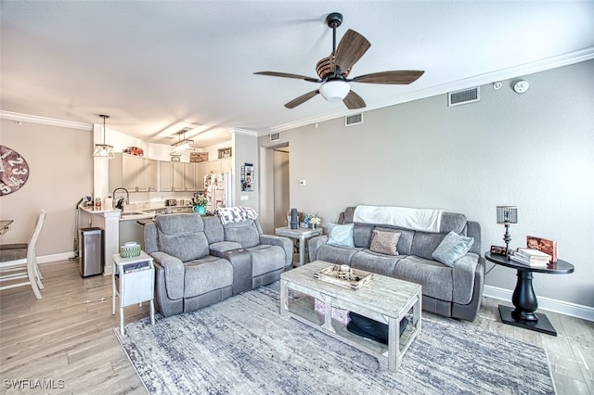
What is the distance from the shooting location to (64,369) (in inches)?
73.9

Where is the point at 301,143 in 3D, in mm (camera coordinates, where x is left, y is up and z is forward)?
(-86, 1116, 5105)

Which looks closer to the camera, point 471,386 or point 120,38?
point 471,386

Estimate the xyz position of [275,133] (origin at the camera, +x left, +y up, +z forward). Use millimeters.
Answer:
(492, 1455, 5602)

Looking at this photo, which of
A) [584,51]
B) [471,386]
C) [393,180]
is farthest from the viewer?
[393,180]

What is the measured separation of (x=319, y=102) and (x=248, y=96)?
112 centimetres

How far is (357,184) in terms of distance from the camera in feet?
14.1

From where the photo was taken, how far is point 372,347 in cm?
198

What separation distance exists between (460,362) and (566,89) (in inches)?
119

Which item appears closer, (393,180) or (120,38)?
(120,38)

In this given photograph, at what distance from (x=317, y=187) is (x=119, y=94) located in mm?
3435

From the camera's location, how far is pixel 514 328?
7.92ft

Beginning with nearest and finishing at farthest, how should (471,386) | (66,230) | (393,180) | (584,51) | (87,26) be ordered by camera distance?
(471,386) → (87,26) → (584,51) → (393,180) → (66,230)

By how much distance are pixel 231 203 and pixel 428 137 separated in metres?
4.11

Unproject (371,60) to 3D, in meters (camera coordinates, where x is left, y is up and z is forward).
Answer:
(-0.80, 1.46, 2.65)

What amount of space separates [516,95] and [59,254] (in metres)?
7.72

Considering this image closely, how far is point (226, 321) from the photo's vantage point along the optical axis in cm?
255

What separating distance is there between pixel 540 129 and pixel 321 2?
282 centimetres

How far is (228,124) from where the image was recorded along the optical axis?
205 inches

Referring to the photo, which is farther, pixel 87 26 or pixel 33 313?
pixel 33 313

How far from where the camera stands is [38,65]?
2.65m

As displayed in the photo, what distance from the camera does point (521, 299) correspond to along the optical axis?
97.9 inches

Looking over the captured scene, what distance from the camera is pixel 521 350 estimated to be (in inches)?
81.9
